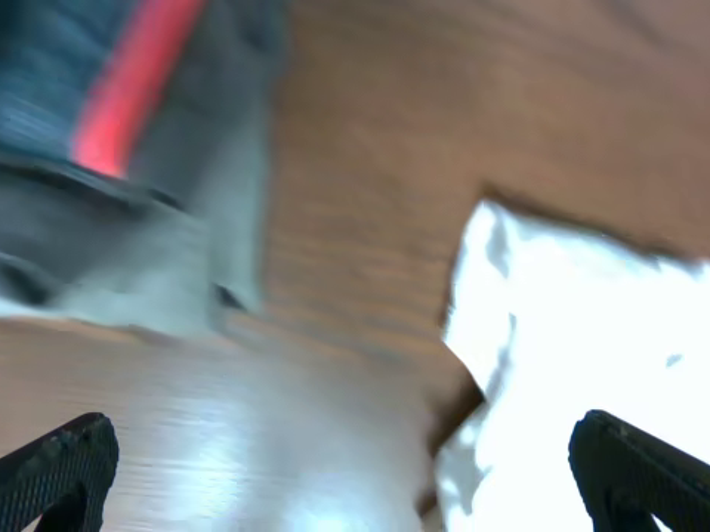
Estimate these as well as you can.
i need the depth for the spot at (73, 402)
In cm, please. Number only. 27.1
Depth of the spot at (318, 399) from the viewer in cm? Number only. 29.4
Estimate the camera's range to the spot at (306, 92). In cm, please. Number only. 28.2
